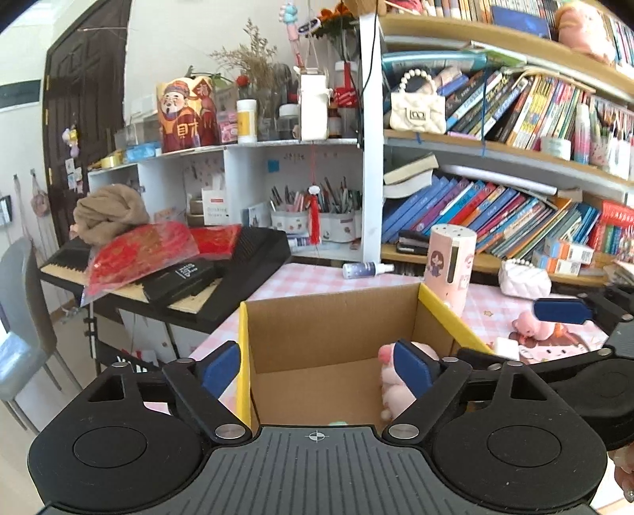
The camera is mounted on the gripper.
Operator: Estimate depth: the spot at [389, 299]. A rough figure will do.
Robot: Its depth is about 38 cm.
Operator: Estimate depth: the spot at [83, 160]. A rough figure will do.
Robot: Its depth is about 127 cm.
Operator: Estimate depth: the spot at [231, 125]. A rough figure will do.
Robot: Its depth is about 75 cm.
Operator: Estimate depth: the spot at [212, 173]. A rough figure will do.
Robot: Its depth is about 106 cm.
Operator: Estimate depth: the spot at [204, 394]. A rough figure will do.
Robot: Its depth is about 7 cm.
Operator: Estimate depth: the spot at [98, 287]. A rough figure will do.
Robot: Its depth is about 60 cm.
